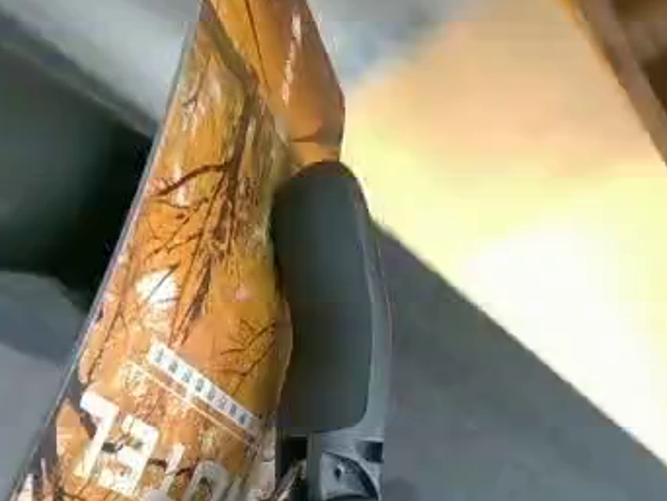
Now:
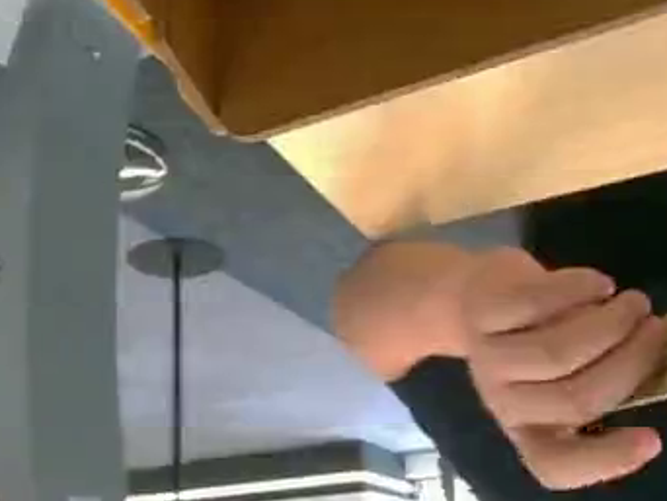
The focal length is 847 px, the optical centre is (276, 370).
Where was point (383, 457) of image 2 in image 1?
out of view
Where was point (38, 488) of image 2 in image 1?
out of view
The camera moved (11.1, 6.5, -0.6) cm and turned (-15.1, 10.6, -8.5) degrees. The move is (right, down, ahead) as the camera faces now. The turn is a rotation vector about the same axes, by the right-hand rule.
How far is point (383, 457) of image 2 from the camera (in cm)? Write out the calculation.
Match in image 1: out of view, so can't triangulate
Depth by eye ≈ 579.9 cm
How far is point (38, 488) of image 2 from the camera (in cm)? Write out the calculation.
Match in image 1: out of view, so can't triangulate
Depth by eye ≈ 114.8 cm
